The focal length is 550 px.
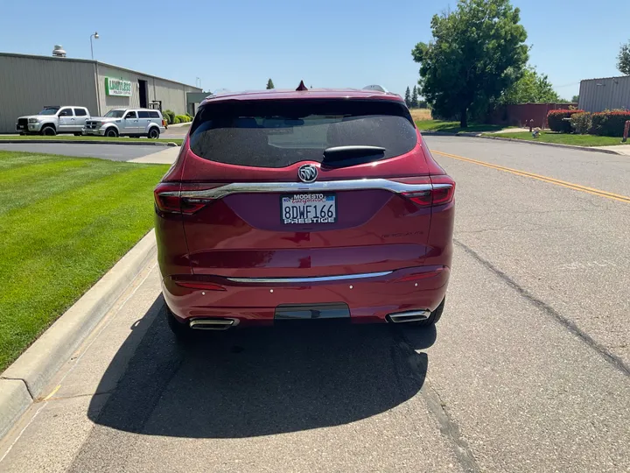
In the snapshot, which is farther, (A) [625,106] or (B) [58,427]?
(A) [625,106]

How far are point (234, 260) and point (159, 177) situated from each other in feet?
31.5

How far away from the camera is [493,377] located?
12.2ft

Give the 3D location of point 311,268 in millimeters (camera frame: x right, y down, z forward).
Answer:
(-19, 197, 3402)

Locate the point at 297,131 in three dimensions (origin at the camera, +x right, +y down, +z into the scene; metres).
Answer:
(-0.12, -0.69, 3.64)

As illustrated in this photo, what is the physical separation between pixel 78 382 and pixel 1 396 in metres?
0.56

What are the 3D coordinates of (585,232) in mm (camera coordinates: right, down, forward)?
(3740, -54, 7613)

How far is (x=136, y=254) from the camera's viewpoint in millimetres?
6348

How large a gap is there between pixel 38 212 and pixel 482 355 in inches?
270

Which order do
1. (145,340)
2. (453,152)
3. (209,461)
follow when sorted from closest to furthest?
(209,461)
(145,340)
(453,152)

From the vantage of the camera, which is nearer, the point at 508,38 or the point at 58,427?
the point at 58,427

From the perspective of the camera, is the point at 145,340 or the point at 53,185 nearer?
the point at 145,340

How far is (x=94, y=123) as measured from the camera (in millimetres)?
31391

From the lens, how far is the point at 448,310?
195 inches

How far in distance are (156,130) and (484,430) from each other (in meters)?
32.7

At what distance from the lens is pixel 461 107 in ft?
164

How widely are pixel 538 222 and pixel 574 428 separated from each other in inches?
222

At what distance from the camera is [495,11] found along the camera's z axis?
158 ft

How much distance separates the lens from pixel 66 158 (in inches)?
627

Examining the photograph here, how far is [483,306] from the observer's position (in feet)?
16.5

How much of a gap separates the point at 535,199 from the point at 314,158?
7.92 metres

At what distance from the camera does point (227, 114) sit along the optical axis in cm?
369

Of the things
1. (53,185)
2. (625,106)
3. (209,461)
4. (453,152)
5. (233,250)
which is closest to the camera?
(209,461)
